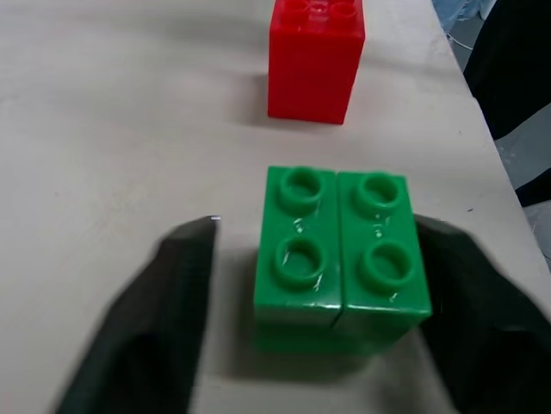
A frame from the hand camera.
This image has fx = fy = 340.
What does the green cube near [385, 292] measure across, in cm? 1.8
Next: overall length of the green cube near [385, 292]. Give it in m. 0.043
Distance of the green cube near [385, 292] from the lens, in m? 0.067
